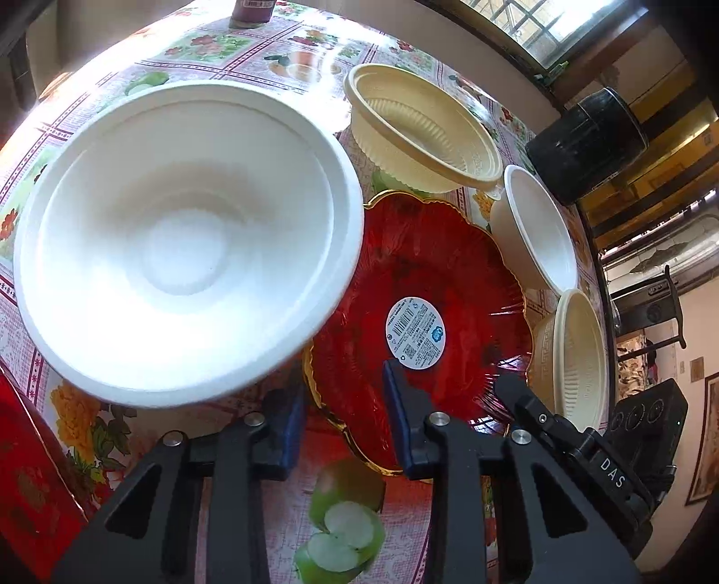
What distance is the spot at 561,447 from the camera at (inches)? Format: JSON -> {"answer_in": 3.9}
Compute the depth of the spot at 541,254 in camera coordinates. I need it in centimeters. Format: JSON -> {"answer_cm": 23.8}
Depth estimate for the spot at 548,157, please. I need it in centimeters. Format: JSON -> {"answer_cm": 34.7}
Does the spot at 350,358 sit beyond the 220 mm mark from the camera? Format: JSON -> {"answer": false}
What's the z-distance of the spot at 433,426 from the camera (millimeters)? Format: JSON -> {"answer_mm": 73}
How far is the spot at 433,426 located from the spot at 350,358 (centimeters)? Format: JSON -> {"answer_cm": 6.8}
